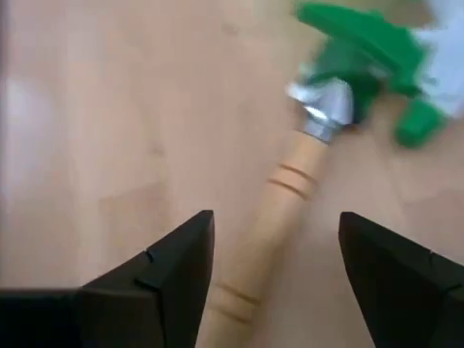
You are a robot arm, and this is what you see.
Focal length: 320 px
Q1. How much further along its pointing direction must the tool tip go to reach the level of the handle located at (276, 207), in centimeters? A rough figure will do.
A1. around 2cm

